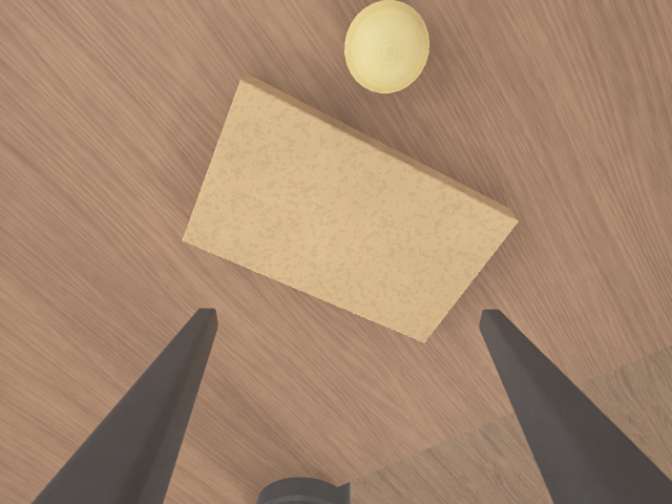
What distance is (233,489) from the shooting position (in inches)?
15.97

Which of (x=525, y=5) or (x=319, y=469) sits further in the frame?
(x=319, y=469)

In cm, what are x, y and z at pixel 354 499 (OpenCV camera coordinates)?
(6.0, 80.5, 141.1)

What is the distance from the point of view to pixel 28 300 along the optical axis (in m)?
0.307

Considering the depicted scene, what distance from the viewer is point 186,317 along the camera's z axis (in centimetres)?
31.0

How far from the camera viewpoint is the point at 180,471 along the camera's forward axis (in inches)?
15.56

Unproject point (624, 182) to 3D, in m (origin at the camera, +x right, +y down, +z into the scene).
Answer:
(0.169, -0.041, 0.254)

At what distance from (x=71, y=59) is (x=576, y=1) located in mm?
259

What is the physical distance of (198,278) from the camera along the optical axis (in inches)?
11.58

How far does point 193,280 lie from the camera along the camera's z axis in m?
0.295

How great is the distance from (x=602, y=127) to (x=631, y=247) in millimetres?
84

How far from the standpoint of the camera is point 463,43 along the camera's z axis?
22.1 cm

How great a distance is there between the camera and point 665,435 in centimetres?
122.7

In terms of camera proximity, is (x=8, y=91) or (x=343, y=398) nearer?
(x=8, y=91)

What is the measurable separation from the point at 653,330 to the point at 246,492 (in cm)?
36.7

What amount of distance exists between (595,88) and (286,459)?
359mm

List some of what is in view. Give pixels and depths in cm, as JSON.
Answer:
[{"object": "box", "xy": [341, 214], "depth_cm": 24.6}, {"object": "ball", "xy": [386, 46], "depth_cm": 18.7}]
